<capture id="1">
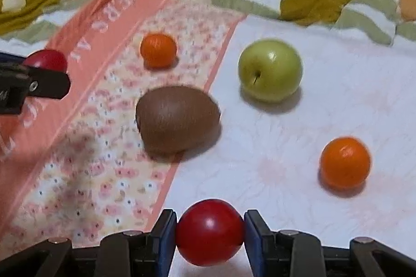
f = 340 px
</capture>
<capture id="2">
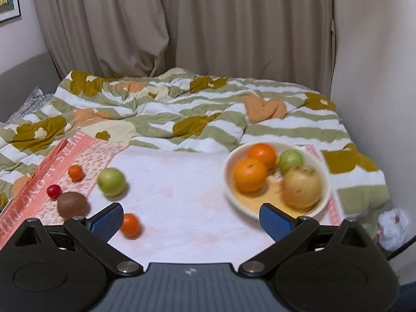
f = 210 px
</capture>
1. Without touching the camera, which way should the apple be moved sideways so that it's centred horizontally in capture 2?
right
